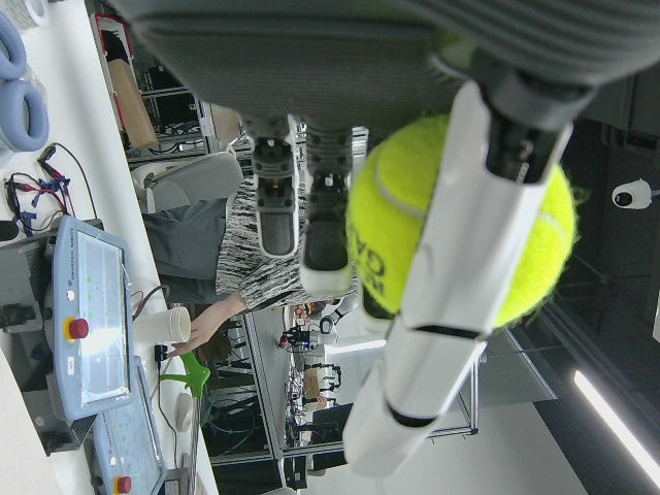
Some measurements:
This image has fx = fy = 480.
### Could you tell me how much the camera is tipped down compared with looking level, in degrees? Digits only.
1

